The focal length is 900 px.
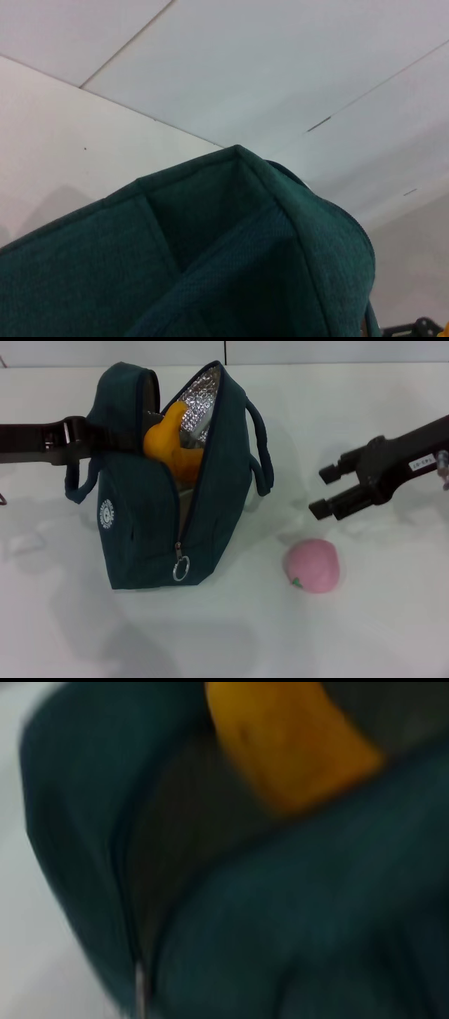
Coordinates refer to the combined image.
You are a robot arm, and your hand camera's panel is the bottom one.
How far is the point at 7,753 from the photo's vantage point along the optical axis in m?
0.660

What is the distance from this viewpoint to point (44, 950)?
502 millimetres

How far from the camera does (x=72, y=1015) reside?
0.460 m

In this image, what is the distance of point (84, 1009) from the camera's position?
18.17 inches

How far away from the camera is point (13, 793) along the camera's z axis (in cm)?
62.0
